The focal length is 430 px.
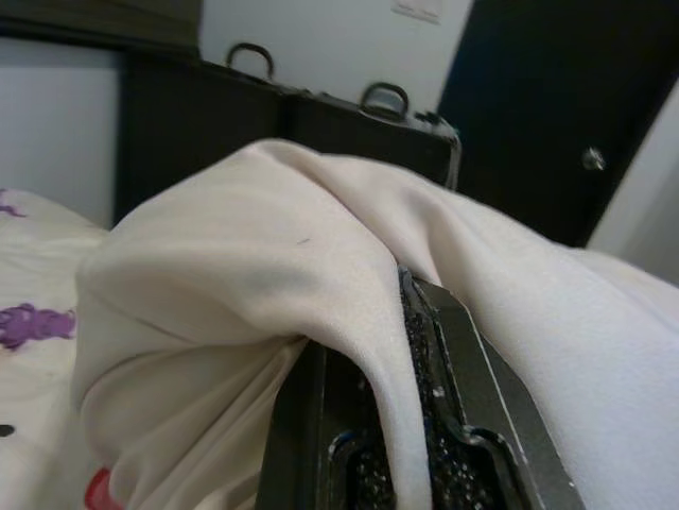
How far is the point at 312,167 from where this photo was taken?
0.419 feet

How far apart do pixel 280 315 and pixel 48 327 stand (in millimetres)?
726

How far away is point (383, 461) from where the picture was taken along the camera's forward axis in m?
0.06

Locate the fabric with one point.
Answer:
(265, 276)

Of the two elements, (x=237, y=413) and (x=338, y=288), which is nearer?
(x=338, y=288)

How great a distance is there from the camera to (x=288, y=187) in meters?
0.11

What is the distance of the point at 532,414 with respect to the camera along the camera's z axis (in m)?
0.06

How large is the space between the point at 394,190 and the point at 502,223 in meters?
0.03

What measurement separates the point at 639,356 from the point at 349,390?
0.06 m

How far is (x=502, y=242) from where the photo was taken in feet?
0.35

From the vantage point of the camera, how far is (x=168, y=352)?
10.6cm

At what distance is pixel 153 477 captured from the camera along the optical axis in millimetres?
108

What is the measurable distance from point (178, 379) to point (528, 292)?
0.08 metres

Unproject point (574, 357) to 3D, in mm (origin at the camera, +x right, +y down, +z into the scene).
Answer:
(41, 18, 77)

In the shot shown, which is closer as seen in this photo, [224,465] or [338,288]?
[338,288]

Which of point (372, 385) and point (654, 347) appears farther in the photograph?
point (654, 347)

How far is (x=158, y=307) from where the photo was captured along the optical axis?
98 millimetres

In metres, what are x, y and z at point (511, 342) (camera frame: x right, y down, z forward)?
(0.031, 0.016, 0.078)
